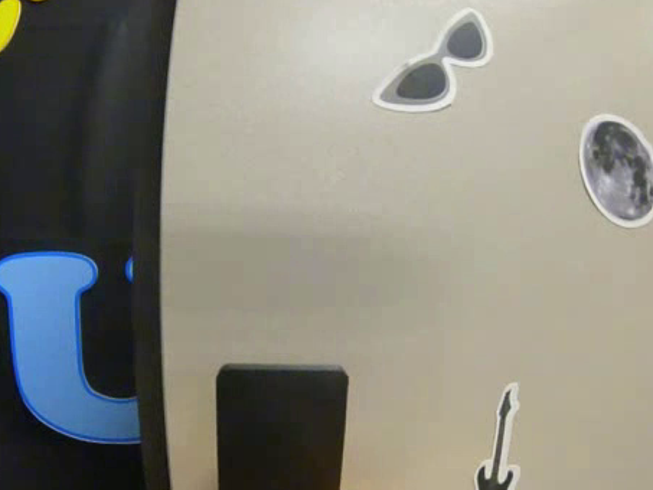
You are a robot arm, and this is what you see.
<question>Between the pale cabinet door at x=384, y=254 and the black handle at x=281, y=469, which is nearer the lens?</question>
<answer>Of the black handle at x=281, y=469 and the pale cabinet door at x=384, y=254, the shallower in depth is the black handle.</answer>
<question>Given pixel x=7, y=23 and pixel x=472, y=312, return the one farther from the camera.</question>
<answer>Of the pair pixel x=7, y=23 and pixel x=472, y=312, the one farther out is pixel x=7, y=23.</answer>
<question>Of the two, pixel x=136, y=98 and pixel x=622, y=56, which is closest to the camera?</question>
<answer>Of pixel x=136, y=98 and pixel x=622, y=56, the lower depth value goes to pixel x=622, y=56.</answer>
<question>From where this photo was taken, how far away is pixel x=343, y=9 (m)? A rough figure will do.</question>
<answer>In this image, the depth of pixel x=343, y=9 is roughly 0.17 m.</answer>
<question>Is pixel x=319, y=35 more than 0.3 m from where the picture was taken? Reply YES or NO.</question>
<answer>NO.</answer>
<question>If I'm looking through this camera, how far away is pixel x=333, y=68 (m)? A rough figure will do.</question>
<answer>The camera depth at pixel x=333, y=68 is 0.16 m.</answer>
